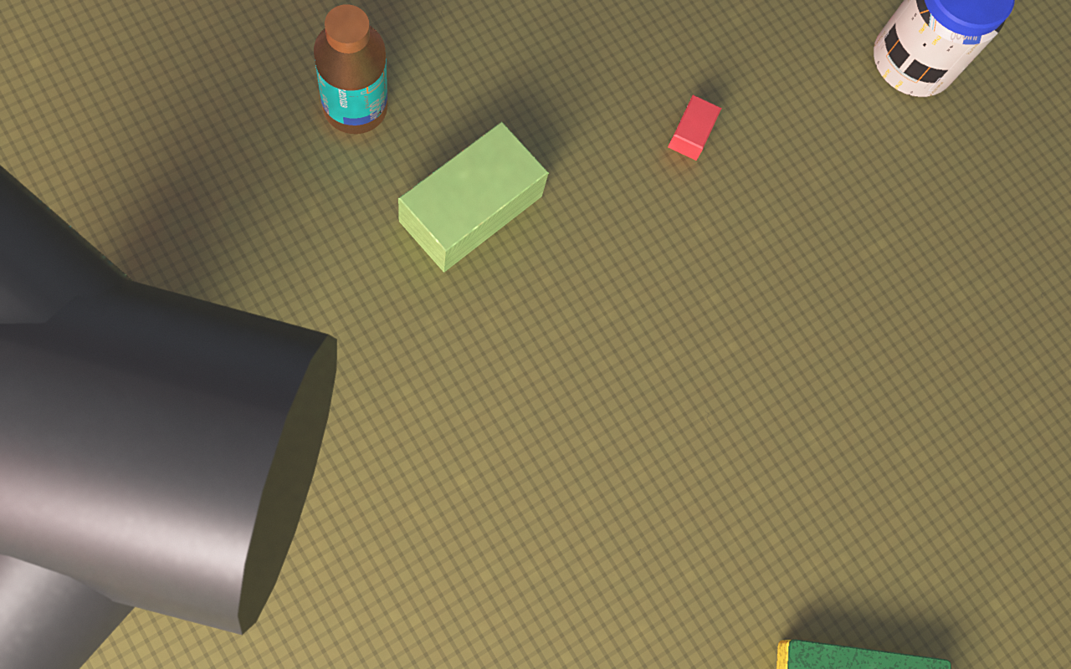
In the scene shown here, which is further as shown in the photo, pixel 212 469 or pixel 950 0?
pixel 950 0

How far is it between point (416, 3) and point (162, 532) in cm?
67.5

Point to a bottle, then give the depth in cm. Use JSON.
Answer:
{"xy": [351, 71], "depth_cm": 78.3}

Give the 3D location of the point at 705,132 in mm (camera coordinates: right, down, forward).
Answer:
(133, -157, 873)

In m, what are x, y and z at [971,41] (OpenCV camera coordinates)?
(0.328, -0.221, 0.844)

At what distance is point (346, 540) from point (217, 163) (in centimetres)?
30.2

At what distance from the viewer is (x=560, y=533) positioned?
79.7 cm

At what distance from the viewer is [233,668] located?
2.455ft

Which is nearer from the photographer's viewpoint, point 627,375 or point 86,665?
point 86,665

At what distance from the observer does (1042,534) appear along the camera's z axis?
0.834 m

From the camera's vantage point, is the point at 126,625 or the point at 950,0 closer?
the point at 126,625

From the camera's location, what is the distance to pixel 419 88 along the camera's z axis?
0.883 meters

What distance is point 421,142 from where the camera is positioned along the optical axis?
2.855ft

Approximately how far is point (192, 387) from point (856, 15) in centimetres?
78.3

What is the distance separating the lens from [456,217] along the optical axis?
31.75 inches

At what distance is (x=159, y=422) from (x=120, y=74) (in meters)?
0.630

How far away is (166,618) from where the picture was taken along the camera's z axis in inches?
29.63

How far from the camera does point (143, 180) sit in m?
0.838
